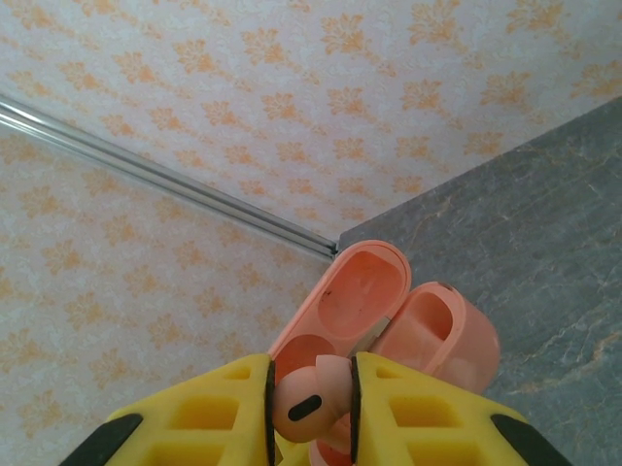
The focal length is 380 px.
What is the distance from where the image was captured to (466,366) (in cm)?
9.3

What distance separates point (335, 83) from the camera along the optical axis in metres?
0.474

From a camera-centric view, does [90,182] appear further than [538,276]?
Yes

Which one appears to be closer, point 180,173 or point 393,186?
point 393,186

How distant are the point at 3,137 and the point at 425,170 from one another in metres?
0.665

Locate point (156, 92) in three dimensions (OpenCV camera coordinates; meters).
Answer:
(-0.224, -0.194, 0.534)

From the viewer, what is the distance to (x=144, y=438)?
0.057 m

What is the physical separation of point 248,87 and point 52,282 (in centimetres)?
41.6

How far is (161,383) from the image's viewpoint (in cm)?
61.4

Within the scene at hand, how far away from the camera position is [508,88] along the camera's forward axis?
0.441 meters

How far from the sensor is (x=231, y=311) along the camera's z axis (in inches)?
28.31

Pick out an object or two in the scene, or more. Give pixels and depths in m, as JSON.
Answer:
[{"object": "pink earbud", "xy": [307, 399], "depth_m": 0.081}]

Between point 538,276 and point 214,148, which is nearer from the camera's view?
point 538,276

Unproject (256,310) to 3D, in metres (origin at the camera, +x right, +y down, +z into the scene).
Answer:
(-0.116, 0.158, 0.749)

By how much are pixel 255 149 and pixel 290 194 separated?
136mm

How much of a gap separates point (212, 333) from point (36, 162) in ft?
1.328

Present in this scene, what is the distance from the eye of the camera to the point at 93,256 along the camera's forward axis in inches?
24.18

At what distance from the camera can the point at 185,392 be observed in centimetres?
7.0
